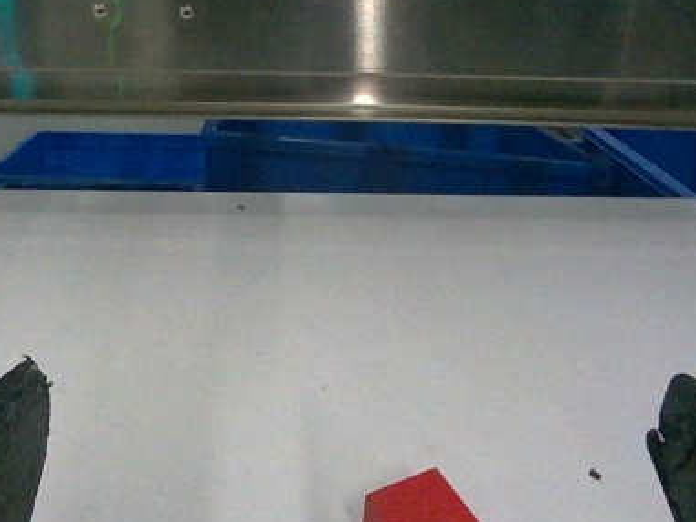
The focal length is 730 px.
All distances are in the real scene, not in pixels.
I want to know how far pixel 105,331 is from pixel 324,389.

Roughly 13.6 centimeters.

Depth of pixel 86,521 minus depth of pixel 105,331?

Around -10.7 centimeters, I think.

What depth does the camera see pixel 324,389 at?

The depth is 39.9 centimeters.

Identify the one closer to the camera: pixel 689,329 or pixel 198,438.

Pixel 198,438 is closer to the camera.

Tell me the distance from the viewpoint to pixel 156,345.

It's roughly 41.8 centimeters from the lens.

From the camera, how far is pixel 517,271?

I'd estimate 51.5 centimeters.

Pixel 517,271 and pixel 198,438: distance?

I'd say 25.6 centimeters.

